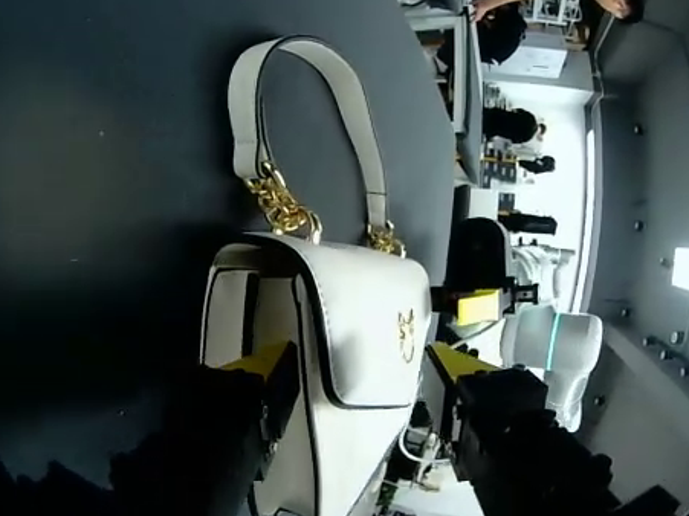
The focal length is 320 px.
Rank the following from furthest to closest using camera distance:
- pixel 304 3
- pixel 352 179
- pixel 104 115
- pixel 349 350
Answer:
pixel 352 179 → pixel 304 3 → pixel 349 350 → pixel 104 115

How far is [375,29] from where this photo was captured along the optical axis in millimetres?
241

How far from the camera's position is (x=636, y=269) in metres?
2.98

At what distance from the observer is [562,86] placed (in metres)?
3.50

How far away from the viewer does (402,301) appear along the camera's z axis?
0.642 ft

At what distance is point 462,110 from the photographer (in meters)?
1.36

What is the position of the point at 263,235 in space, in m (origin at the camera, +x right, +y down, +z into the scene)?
(-0.029, -0.008, 0.112)

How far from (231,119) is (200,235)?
0.161 ft

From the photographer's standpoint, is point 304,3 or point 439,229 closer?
point 304,3

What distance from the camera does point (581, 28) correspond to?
2.50 m

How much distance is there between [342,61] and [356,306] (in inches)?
5.50

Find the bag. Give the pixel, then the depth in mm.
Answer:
(346, 313), 122 mm

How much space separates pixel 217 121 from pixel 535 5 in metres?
4.24

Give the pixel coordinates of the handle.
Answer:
[254, 99]

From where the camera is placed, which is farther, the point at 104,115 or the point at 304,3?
the point at 304,3

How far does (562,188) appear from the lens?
12.773ft

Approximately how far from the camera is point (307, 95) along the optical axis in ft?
0.56

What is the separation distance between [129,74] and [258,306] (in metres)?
0.10

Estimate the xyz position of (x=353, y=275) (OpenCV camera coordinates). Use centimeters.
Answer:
(0.4, 0.7, 13.6)
